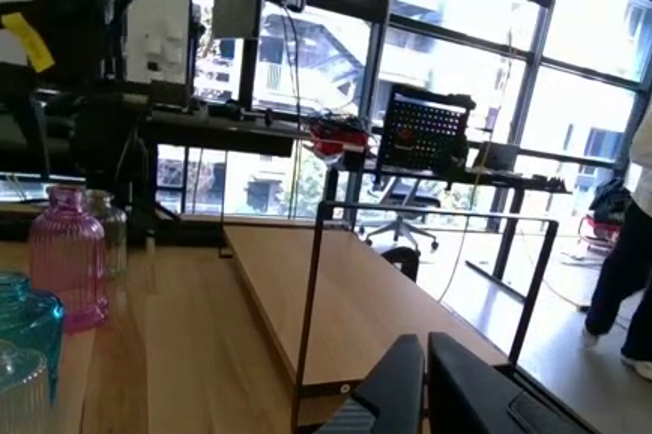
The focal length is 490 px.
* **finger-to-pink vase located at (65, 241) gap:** 40.5 centimeters
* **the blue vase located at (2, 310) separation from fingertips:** 31.9 centimeters
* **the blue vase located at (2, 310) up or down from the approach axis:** down
